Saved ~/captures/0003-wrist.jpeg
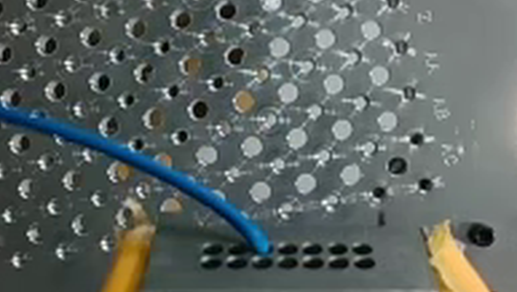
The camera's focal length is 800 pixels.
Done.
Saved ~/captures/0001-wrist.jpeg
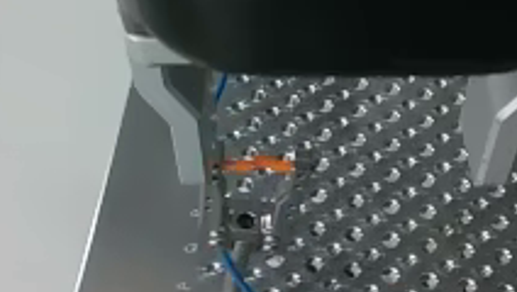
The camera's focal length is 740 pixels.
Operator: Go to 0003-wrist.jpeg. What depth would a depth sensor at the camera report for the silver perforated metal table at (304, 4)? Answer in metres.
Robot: 0.345 m
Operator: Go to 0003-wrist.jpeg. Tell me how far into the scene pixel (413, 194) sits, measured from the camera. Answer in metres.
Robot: 0.344 m
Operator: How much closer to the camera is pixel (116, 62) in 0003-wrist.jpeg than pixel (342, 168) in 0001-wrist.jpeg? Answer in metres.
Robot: 0.058 m
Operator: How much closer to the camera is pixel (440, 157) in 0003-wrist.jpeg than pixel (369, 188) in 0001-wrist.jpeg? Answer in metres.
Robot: 0.065 m
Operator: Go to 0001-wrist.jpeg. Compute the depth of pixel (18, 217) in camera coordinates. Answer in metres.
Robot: 0.383 m
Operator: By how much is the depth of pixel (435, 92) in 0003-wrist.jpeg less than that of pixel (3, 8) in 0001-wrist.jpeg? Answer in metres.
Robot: 0.119 m
